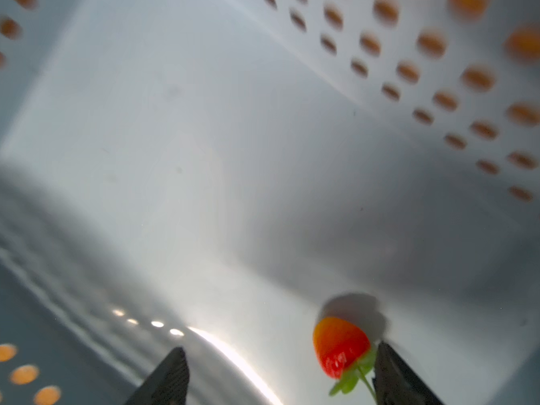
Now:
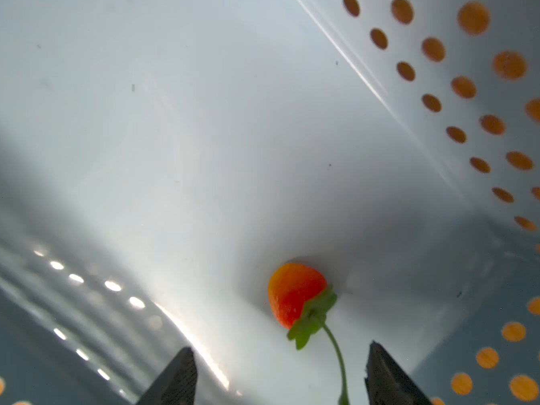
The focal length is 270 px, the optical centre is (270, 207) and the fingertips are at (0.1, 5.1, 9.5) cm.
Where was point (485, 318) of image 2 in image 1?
out of view
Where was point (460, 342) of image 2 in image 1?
[532, 377]
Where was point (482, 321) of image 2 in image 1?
out of view
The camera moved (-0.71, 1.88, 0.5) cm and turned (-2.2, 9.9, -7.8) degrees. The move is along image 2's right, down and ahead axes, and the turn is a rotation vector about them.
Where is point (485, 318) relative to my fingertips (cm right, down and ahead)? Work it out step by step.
In image 1: out of view, so can't triangulate
Depth ≈ 12.0 cm
Right of the camera ≈ 9.6 cm
Down from the camera ≈ 4.6 cm
From the fingertips = (right, down, depth) - fingertips = (9.6, 4.6, 12.0) - (0.1, 5.1, 9.5) = (9.5, -0.5, 2.5) cm
If I closed now, would that point be between the fingertips? no
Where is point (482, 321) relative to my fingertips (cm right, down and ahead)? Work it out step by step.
In image 1: out of view, so can't triangulate
Depth ≈ 12.0 cm
Right of the camera ≈ 9.4 cm
Down from the camera ≈ 4.7 cm
From the fingertips = (right, down, depth) - fingertips = (9.4, 4.7, 12.0) - (0.1, 5.1, 9.5) = (9.3, -0.4, 2.5) cm
If I closed now, would that point be between the fingertips? no
